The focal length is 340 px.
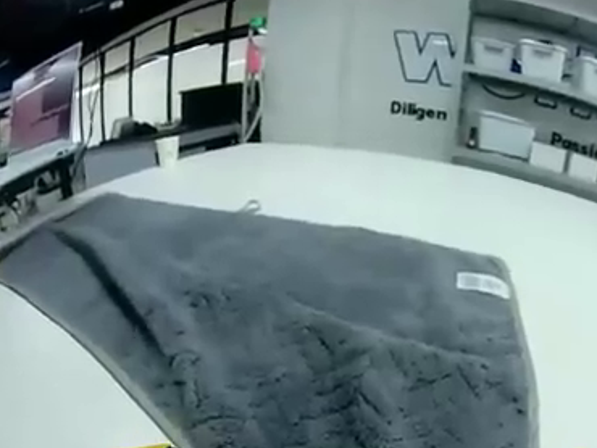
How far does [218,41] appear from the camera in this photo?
378.9 cm

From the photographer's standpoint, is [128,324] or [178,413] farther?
[128,324]

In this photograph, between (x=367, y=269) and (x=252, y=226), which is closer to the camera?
(x=367, y=269)

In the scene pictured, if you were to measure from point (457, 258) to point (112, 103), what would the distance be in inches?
246.22

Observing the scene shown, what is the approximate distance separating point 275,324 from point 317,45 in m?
2.930

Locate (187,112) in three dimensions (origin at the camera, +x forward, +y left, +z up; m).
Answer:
(3.914, 1.375, 1.415)

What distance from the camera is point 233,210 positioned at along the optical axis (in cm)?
52.3

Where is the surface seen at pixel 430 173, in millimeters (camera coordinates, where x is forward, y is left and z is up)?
(830, -329, 141)

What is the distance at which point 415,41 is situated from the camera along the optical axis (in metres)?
2.387

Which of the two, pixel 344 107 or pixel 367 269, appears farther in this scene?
pixel 344 107

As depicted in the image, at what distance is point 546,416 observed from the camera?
0.143 meters

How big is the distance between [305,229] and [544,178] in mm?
2110

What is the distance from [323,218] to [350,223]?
0.136 feet

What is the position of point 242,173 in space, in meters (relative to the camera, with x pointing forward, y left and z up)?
(0.794, 0.131, 0.122)

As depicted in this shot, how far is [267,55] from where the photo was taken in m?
2.812

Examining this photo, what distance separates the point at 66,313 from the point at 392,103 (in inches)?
108.74

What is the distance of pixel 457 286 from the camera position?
0.288 m

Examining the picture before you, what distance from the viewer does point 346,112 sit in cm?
279.8

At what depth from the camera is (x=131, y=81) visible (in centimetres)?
470.6

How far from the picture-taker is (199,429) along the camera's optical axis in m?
0.155

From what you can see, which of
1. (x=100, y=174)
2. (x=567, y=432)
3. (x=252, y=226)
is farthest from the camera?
(x=100, y=174)

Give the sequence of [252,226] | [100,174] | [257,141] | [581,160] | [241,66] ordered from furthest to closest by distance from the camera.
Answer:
[241,66], [257,141], [100,174], [581,160], [252,226]

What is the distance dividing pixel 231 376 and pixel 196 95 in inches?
164.70
